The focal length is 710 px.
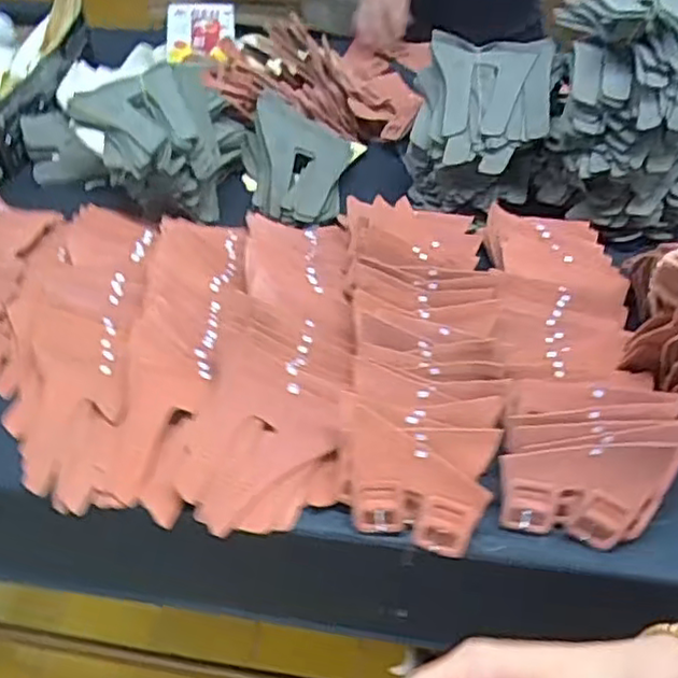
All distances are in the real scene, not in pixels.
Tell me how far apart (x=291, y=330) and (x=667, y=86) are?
487mm

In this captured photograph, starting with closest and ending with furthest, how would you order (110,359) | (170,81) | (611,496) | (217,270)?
(611,496) → (110,359) → (217,270) → (170,81)

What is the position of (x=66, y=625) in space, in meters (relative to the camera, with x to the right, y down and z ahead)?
(-0.460, 0.483, 1.140)

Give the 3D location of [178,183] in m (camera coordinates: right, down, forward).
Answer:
(-0.208, -0.198, 0.912)

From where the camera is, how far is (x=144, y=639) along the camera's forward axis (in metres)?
1.136

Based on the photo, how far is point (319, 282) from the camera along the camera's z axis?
838 millimetres

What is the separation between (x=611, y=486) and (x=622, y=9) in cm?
52.5

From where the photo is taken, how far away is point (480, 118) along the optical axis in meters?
0.906

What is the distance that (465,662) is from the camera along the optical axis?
1.086 feet

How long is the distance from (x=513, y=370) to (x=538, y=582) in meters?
0.217

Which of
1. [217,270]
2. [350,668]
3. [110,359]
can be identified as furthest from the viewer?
[350,668]

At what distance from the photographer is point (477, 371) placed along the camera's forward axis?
728 millimetres

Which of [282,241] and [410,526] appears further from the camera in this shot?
[282,241]

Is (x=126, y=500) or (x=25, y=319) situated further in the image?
(x=25, y=319)

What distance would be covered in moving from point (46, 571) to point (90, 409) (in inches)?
9.65

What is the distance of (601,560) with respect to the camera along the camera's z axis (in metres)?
0.686

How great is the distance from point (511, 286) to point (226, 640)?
0.725 m

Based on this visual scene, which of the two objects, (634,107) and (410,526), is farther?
(634,107)

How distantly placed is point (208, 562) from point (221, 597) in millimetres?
125

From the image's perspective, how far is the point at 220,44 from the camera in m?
1.101

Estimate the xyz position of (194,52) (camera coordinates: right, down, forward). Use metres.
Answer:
(-0.229, -0.446, 1.127)

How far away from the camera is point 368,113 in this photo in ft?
3.588

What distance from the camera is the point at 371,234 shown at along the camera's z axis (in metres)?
0.826
